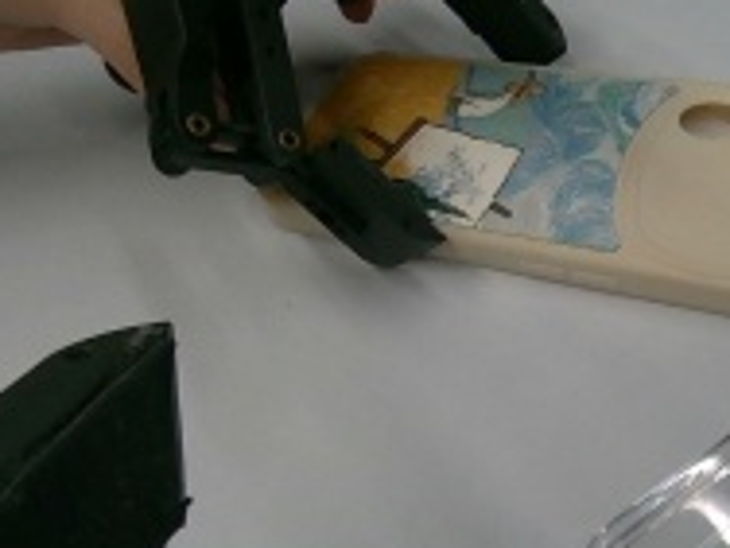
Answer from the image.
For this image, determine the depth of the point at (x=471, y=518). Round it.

7 in.

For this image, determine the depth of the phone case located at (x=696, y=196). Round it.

9 in.

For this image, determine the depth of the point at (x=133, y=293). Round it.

10 in.

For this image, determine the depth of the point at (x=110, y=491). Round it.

3 in.

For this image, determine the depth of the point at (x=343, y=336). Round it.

9 in.

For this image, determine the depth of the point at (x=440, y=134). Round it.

10 in.

